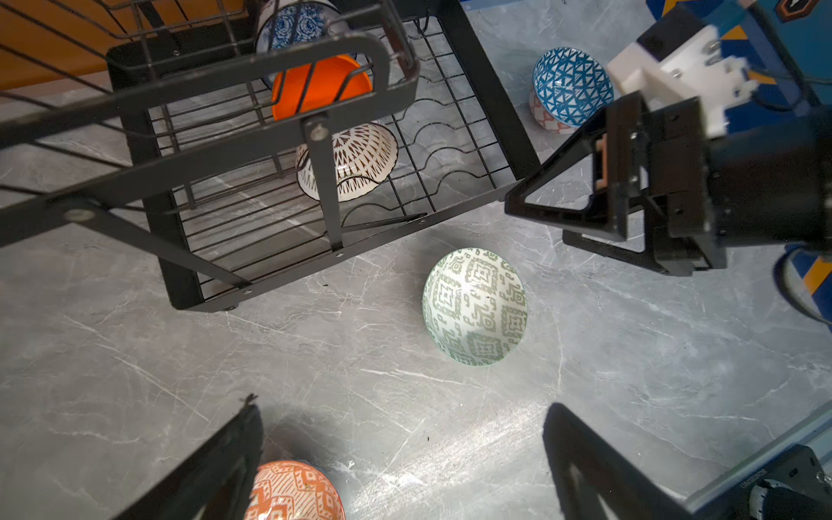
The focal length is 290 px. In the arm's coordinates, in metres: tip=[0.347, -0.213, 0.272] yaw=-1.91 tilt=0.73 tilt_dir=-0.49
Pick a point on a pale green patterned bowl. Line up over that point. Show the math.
Pale green patterned bowl: at (475, 295)
Where the gripper would land: (373, 360)
Error right in the picture ≈ 0.124 m
Error up in the picture ≈ 0.070 m
Picture right, in the arm's axes = (cos(yaw), sin(yaw)) = (cos(-1.91), sin(-1.91)) = (-0.333, -0.943)
Picture up, in the arm's axes = (-sin(yaw), cos(yaw)) = (0.943, -0.333)
Move = error right * picture right + error up * picture up = 0.124 * (-0.333, -0.943) + 0.070 * (0.943, -0.333) = (0.025, -0.140) m
Target = tip + move = (0.347, -0.213) + (0.025, -0.140) = (0.372, -0.353) m
Length of the move = sqrt(0.025^2 + (-0.140)^2) = 0.142 m
Lined up to begin with (within 0.02 m)? 0.142 >= 0.02, so no
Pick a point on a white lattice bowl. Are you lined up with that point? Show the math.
White lattice bowl: at (365, 147)
Where the gripper would land: (373, 360)
Error right in the picture ≈ -0.016 m
Error up in the picture ≈ 0.228 m
Picture right, in the arm's axes = (cos(yaw), sin(yaw)) = (cos(-1.91), sin(-1.91)) = (-0.333, -0.943)
Picture up, in the arm's axes = (-sin(yaw), cos(yaw)) = (0.943, -0.333)
Move = error right * picture right + error up * picture up = -0.016 * (-0.333, -0.943) + 0.228 * (0.943, -0.333) = (0.220, -0.061) m
Target = tip + move = (0.347, -0.213) + (0.220, -0.061) = (0.567, -0.274) m
Length of the move = sqrt(0.220^2 + (-0.061)^2) = 0.228 m
Lined up (within 0.02 m)? 0.228 >= 0.02, so no
